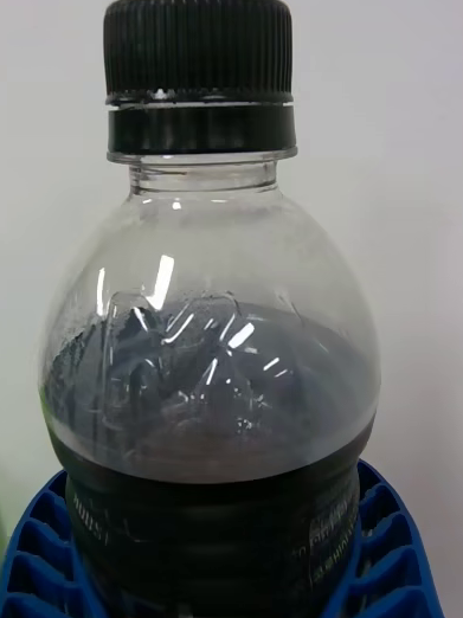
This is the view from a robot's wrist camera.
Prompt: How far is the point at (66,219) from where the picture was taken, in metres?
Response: 0.271 metres.

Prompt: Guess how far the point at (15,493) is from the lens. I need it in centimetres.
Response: 41.7 centimetres.

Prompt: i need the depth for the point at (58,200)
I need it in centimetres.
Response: 26.9 centimetres.

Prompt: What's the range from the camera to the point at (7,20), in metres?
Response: 0.246 metres.

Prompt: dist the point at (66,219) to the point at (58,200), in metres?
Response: 0.012 metres.

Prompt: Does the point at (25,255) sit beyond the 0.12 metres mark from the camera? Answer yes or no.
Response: Yes.

